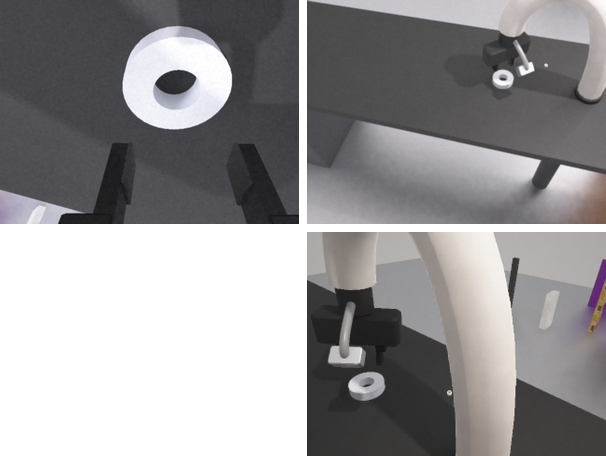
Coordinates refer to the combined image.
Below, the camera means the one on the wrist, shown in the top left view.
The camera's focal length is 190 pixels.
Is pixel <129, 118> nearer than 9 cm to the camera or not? Nope
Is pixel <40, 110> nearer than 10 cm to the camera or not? Nope
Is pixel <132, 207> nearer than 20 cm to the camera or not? Nope
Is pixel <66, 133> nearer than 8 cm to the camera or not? Nope
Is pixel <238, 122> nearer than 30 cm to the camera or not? Yep
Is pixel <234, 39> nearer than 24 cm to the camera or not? Yep
